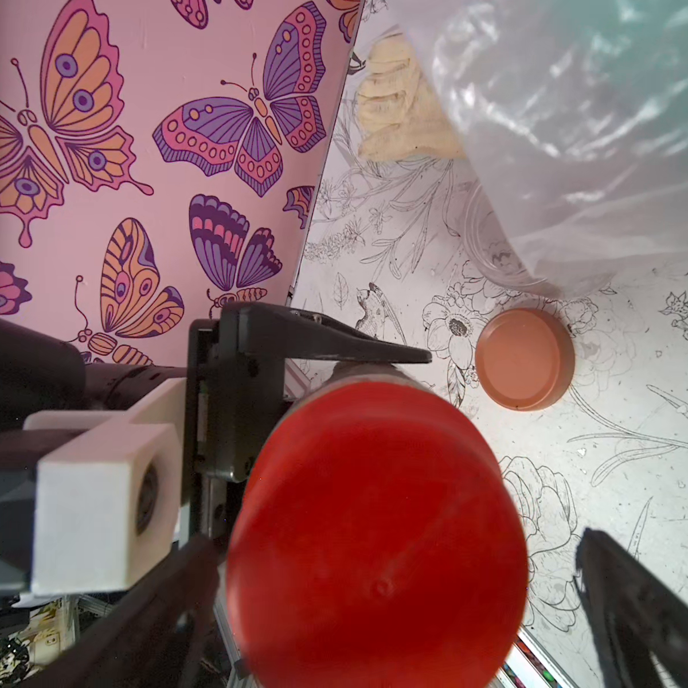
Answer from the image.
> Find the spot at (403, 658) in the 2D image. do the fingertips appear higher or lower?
In the 2D image, the fingertips appear higher than the spot at (403, 658).
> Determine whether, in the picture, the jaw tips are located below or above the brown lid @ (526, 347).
In the picture, the jaw tips are below the brown lid @ (526, 347).
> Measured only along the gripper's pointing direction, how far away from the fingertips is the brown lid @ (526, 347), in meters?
About 0.223 m, forward only.
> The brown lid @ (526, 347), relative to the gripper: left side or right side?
right
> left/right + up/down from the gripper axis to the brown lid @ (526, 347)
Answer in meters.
Shift 0.106 m to the right and 0.063 m down.
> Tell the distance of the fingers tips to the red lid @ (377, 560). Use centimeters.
1.7 cm, roughly.
